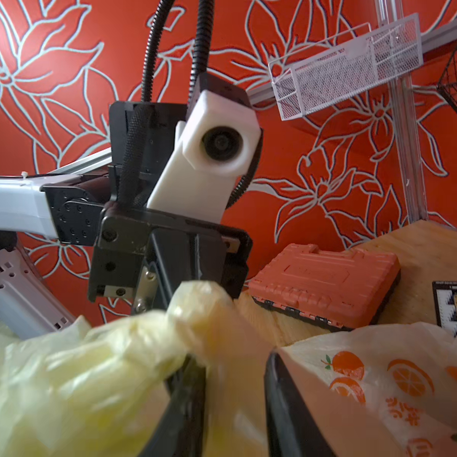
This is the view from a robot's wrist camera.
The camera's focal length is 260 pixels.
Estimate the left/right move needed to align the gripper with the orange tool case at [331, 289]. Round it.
right 17 cm
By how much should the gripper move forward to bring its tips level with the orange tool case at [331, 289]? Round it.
approx. 31 cm
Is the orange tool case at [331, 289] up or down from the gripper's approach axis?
down
